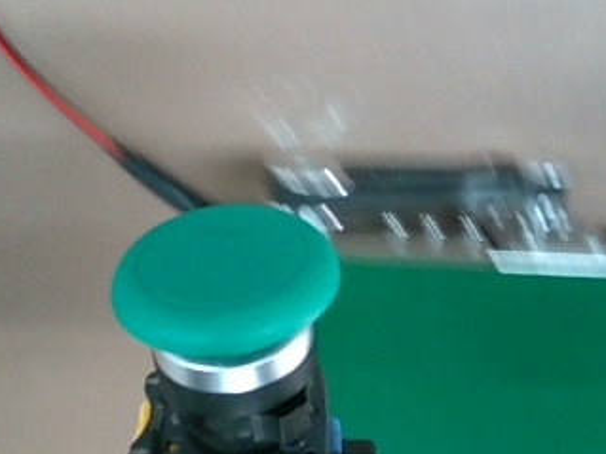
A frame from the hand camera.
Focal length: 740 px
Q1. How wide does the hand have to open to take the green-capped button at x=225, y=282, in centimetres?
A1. I'd put it at 4.0 cm.

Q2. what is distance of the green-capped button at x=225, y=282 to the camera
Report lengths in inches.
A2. I'd estimate 4.9 in.

